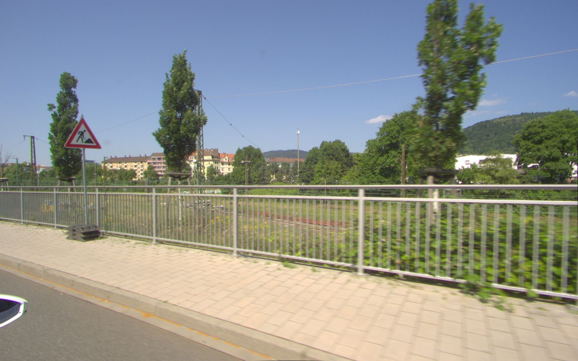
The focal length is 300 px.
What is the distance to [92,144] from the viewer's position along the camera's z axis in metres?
7.52

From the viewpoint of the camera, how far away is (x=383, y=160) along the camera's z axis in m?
77.8

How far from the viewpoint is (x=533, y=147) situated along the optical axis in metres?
62.2

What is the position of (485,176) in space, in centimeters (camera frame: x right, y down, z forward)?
(4393, -214, 6632)

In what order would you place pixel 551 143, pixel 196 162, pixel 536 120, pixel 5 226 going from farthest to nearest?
pixel 536 120
pixel 551 143
pixel 196 162
pixel 5 226

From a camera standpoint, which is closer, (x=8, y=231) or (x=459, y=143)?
(x=459, y=143)

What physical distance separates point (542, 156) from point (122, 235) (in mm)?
78475

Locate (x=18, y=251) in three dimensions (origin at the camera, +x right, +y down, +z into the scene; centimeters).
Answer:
(-578, 135, 631)

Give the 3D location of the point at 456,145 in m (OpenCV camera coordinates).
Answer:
(2.80, -0.65, 4.95)

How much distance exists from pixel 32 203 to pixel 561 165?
261 feet

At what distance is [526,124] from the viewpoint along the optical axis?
6628 cm

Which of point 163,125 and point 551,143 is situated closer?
point 163,125

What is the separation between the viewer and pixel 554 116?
2493 inches

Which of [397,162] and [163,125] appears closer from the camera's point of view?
[163,125]

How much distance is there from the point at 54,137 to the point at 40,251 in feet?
27.0

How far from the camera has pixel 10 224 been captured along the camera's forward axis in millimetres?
10386

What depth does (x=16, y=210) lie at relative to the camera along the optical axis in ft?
35.9

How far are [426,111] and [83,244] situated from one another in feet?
25.3

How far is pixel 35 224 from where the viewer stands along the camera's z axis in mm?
10210

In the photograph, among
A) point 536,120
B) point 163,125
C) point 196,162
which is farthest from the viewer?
point 536,120

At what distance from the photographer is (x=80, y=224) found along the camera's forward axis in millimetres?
8797

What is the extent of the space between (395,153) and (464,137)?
77705mm

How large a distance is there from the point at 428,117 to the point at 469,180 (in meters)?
73.7
